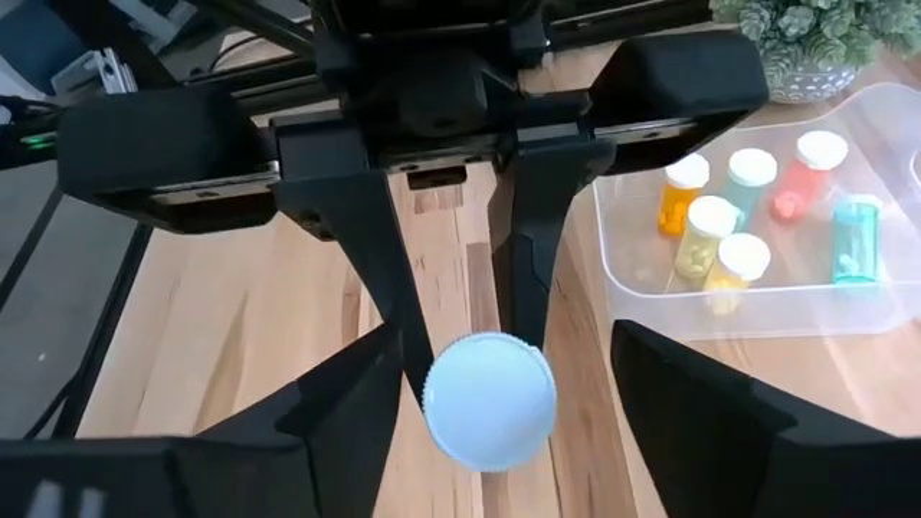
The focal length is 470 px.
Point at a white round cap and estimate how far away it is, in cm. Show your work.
Pixel: (491, 387)
Edges: (490, 333), (490, 471)
Size in the image = 471 - 333 = 138 px
Physical size: about 2.7 cm
Depth = focal length * physical size / size in the image = 470 * 2.7 / 138 = 9.2 cm
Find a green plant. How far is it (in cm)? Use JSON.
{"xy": [829, 33], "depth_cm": 29.9}
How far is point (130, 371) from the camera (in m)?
0.37
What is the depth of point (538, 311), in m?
0.14
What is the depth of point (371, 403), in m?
0.08
